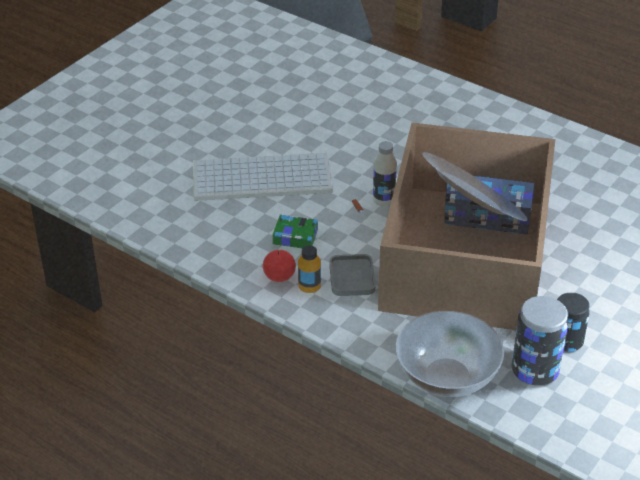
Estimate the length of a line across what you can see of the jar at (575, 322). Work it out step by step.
Actual size: about 11.0 cm
Endpoints: (572, 292), (578, 348)
Size in pixels = sqrt((578 - 572)^2 + (348 - 292)^2) = 56 px
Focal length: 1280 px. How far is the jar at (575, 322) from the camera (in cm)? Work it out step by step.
Distance from the camera = focal length * actual size / size in pixels = 1280 * 11.0 / 56 = 251.4 cm
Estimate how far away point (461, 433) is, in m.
3.487
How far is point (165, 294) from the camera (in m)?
3.904
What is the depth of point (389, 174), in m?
2.697
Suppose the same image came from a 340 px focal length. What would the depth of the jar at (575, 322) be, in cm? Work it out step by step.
Distance from the camera = focal length * actual size / size in pixels = 340 * 11.0 / 56 = 66.8 cm
